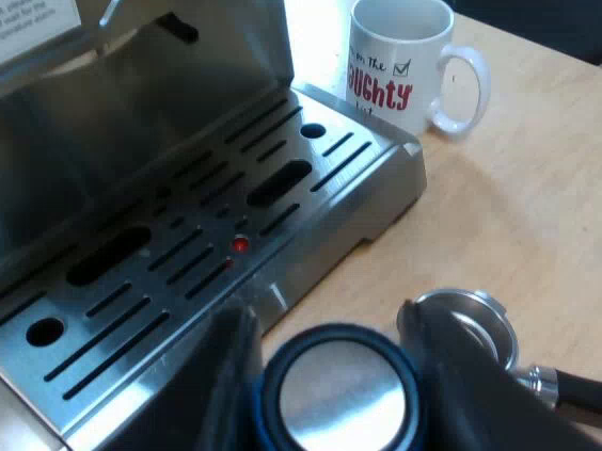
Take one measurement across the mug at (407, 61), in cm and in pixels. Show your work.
Physical size: about 10.7 cm
Edges: (349, 58), (488, 66)
Size in the image = sqrt((488 - 349)^2 + (66 - 58)^2) = 139 px
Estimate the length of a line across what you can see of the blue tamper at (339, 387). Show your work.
Physical size: about 2.4 cm
Edges: (253, 387), (417, 387)
Size in the image = 417 - 253 = 164 px
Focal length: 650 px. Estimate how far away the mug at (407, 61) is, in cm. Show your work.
Depth = focal length * physical size / size in the image = 650 * 10.7 / 139 = 50.0 cm
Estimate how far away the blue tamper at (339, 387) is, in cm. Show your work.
Depth = focal length * physical size / size in the image = 650 * 2.4 / 164 = 9.5 cm
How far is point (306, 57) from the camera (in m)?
0.634
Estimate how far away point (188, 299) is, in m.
0.360
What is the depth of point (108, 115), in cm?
38.9
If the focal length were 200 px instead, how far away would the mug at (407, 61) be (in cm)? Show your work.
Depth = focal length * physical size / size in the image = 200 * 10.7 / 139 = 15.4 cm
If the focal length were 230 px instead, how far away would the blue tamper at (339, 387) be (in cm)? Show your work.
Depth = focal length * physical size / size in the image = 230 * 2.4 / 164 = 3.4 cm
